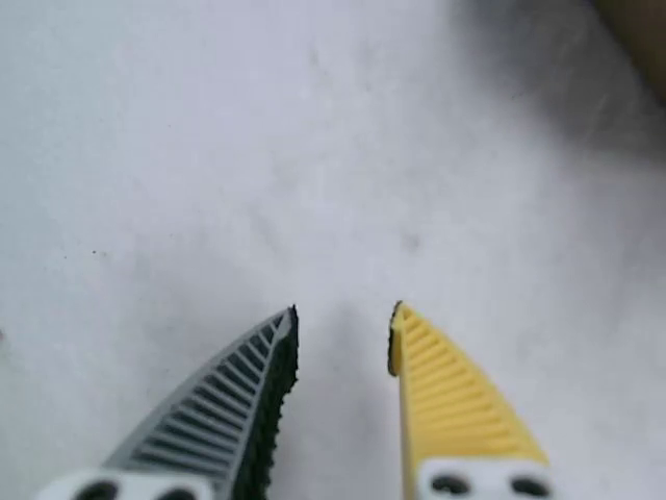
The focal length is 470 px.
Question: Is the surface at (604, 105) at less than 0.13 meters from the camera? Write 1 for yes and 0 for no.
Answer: 0

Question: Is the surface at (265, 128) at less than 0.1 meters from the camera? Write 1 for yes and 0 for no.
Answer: 0

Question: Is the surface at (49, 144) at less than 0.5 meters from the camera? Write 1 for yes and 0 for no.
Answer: 1

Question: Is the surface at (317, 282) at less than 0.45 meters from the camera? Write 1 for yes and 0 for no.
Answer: 1

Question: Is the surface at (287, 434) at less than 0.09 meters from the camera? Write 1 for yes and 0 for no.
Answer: 0

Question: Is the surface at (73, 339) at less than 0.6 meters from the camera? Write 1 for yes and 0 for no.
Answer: 1

